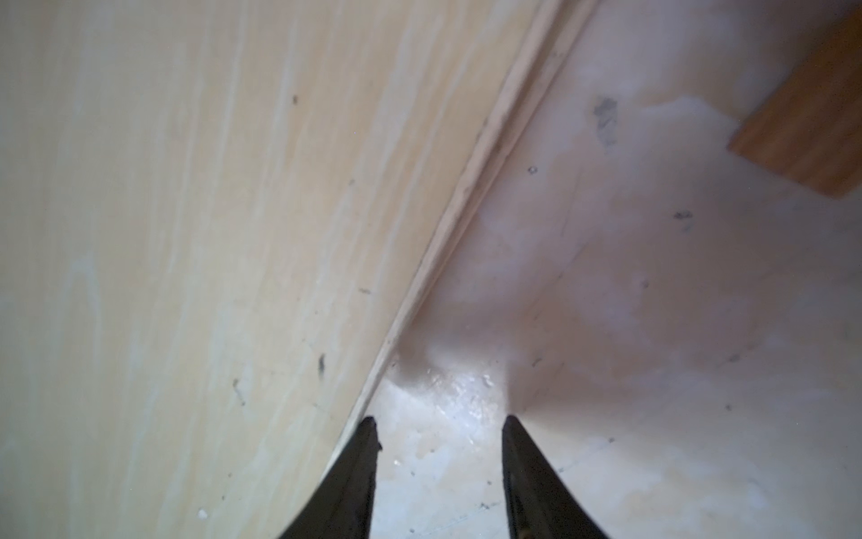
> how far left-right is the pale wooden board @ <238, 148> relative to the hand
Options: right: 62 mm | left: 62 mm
left: 62 mm
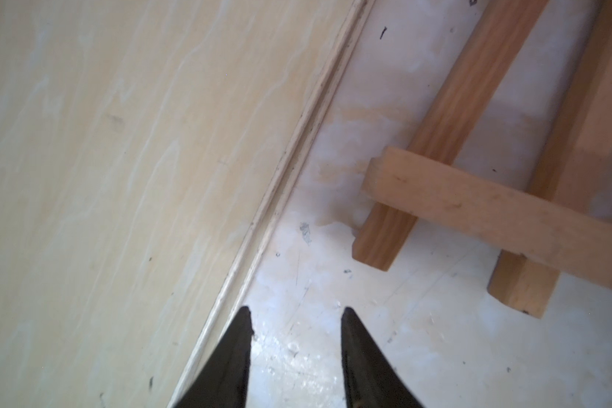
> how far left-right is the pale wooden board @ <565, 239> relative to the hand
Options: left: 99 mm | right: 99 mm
right: 99 mm
